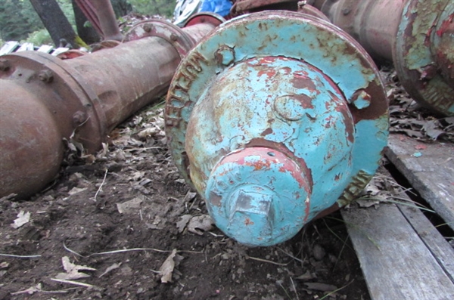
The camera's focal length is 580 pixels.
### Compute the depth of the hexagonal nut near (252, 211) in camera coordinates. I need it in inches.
23.8 inches

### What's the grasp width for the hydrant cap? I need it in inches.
4.4 inches

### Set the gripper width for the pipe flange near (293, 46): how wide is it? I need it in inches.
10.2 inches

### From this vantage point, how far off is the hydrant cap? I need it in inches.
24.0 inches

